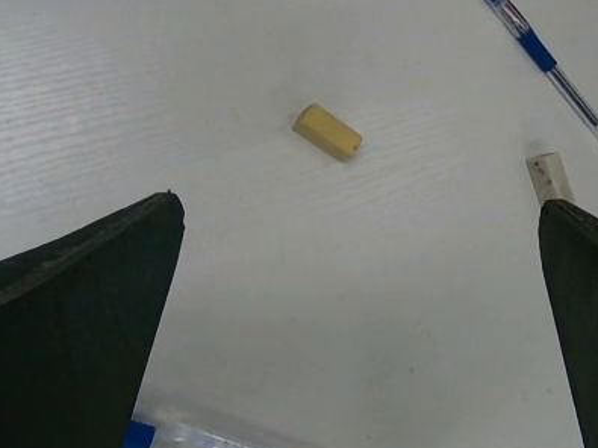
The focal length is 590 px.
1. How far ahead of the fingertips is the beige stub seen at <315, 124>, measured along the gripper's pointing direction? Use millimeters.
Close to 114 mm.
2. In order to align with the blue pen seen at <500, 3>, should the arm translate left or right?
Easy: right.
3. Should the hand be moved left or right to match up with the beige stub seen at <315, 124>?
Confirmed: left.
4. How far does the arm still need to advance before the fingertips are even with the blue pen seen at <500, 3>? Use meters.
Close to 0.221 m.
